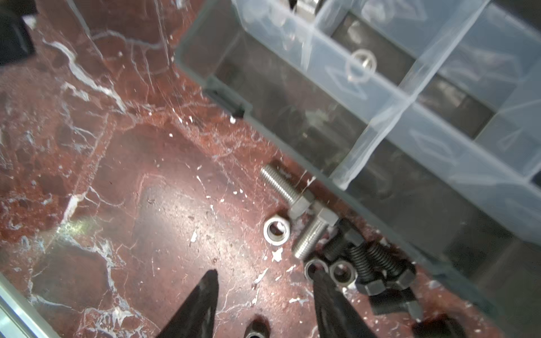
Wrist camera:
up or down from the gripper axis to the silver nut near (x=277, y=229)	down
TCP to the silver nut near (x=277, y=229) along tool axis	2.9 inches
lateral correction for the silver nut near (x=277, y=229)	right 0.6 inches
